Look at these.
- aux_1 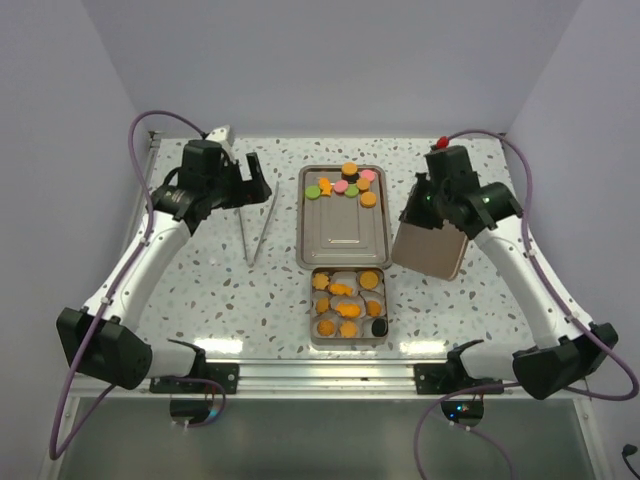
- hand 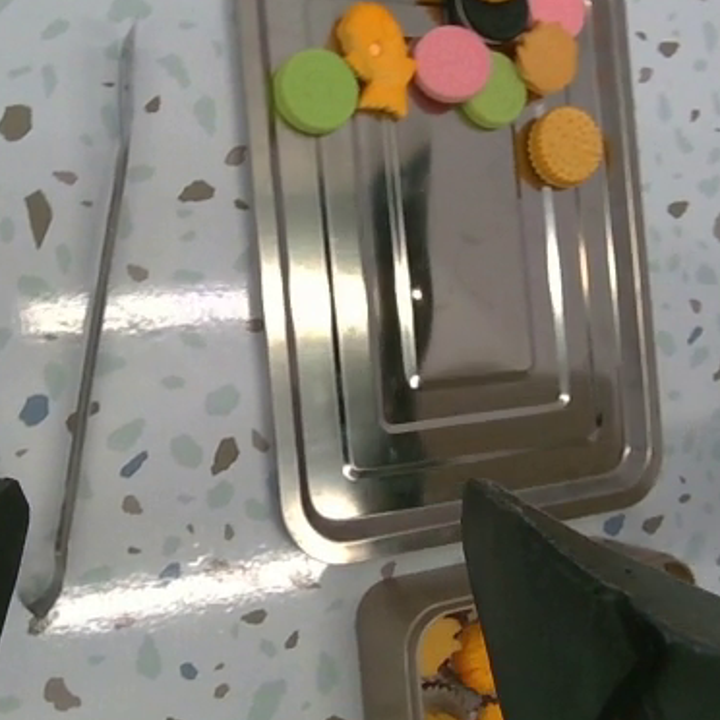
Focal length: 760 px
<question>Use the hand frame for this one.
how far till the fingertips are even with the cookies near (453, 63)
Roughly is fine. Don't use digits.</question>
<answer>Thirty-three centimetres</answer>
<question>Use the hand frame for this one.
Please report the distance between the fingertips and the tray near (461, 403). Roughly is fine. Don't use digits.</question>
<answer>Thirty-one centimetres</answer>
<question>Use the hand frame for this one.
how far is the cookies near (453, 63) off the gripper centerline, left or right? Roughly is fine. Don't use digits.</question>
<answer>Eleven centimetres to the right</answer>
